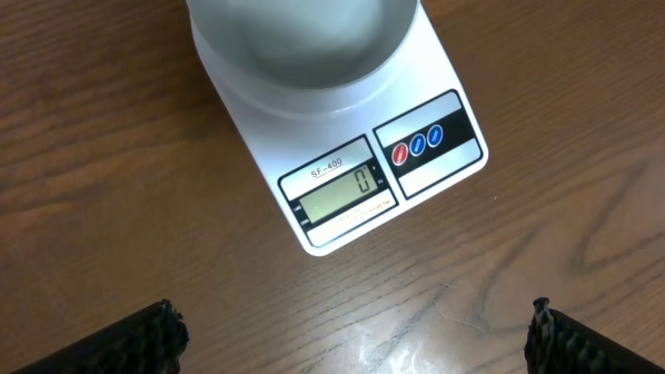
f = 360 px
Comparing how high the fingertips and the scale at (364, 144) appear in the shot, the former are lower.
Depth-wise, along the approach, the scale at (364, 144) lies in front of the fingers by 16.8cm.
